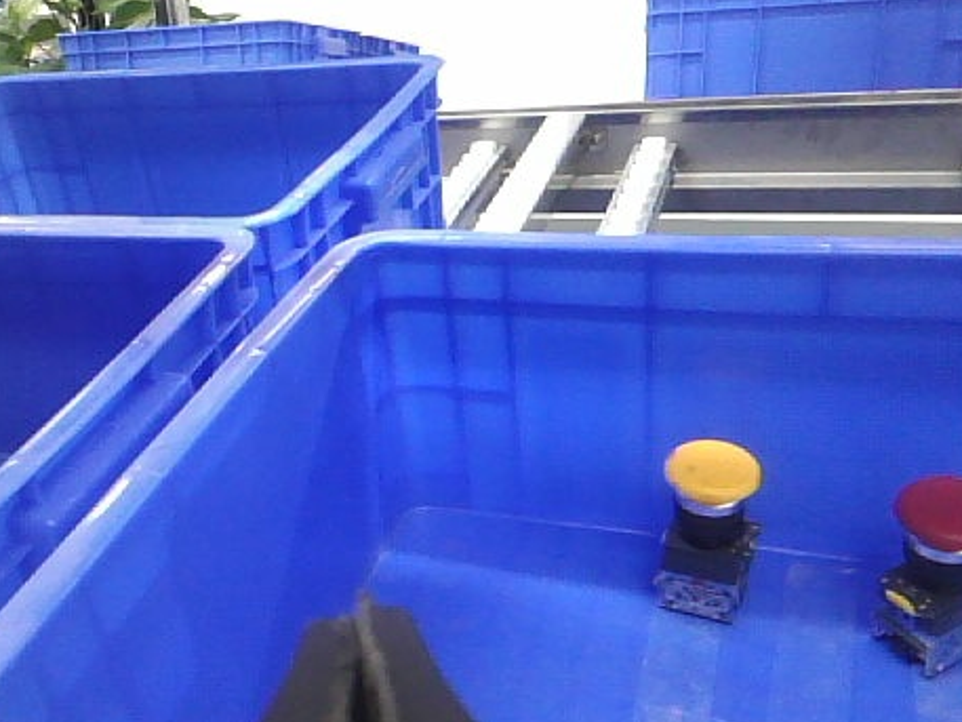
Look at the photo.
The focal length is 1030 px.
Not the length, the width: how wide is the yellow button seen at (712, 476)?
a. 1.5 inches b. 2.9 inches c. 0.7 inches
a
depth from camera for the red button seen at (948, 512)
a. 7.8 inches b. 14.9 inches c. 28.3 inches
b
What's the 3D distance the red button seen at (948, 512) to the yellow button seen at (712, 476)?
a. 3.2 inches b. 10.0 inches c. 4.7 inches d. 6.8 inches
a
distance from camera to the yellow button seen at (712, 476)?
a. 8.4 inches b. 4.4 inches c. 16.3 inches d. 2.3 inches
c
